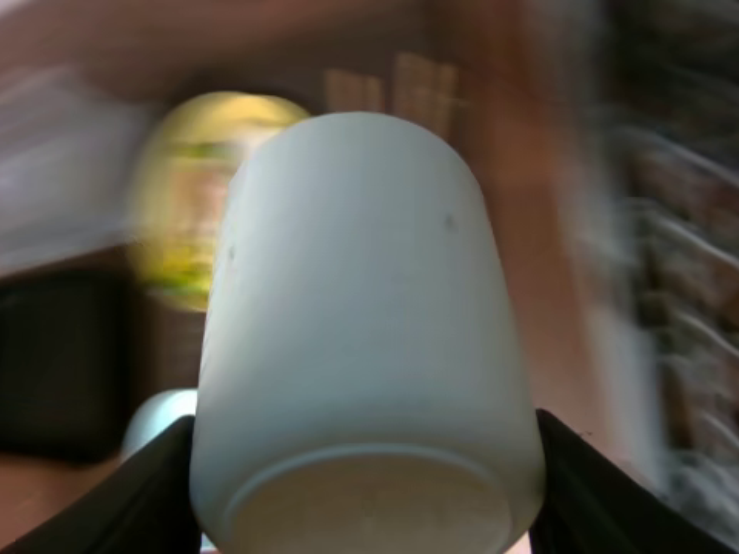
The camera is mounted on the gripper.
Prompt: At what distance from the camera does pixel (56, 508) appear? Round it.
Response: Pixel (56, 508) is at a depth of 49 centimetres.

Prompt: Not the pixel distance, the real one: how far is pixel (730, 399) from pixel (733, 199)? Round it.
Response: The straight-line distance between pixel (730, 399) and pixel (733, 199) is 11 centimetres.

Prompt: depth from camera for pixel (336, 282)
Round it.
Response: The camera is separated from pixel (336, 282) by 8 centimetres.

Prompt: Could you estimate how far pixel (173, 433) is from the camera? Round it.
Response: The camera sees pixel (173, 433) at a depth of 8 centimetres.

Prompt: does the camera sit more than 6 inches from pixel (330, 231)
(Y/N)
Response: N

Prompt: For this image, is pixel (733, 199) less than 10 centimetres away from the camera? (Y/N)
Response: N

